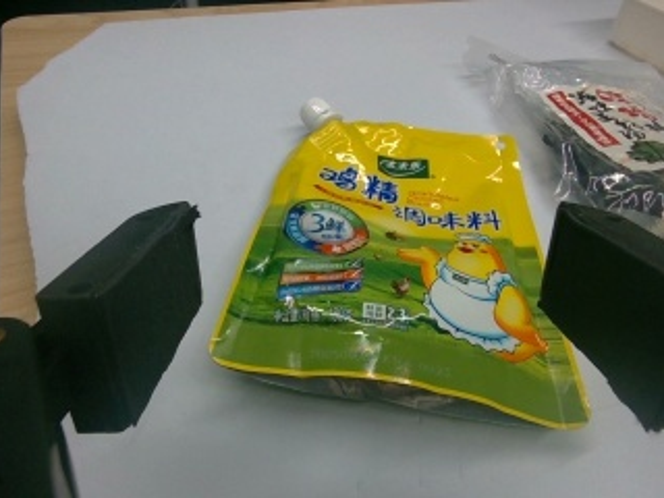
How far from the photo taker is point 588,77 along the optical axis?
1.214ft

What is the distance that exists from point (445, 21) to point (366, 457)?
46.9cm

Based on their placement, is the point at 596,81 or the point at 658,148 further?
the point at 596,81

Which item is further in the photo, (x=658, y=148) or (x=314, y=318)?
(x=658, y=148)

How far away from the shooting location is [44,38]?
386 millimetres

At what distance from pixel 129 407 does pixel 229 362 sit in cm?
9.3

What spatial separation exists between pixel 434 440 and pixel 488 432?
23 mm

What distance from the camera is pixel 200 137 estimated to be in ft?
0.952

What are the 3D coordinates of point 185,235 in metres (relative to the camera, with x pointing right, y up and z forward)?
(-0.030, 0.003, 0.094)

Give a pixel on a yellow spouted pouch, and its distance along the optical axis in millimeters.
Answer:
(403,270), 200 millimeters

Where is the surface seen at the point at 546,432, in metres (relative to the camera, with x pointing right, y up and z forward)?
(0.087, -0.074, 0.179)

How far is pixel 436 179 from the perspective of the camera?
27.5 cm

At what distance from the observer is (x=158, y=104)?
31.3cm

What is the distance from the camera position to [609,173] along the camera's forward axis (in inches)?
10.50

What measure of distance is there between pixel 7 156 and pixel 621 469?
35.4 cm

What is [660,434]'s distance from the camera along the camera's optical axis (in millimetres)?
183

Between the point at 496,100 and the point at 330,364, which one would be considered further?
the point at 496,100

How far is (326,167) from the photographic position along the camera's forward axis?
0.264m
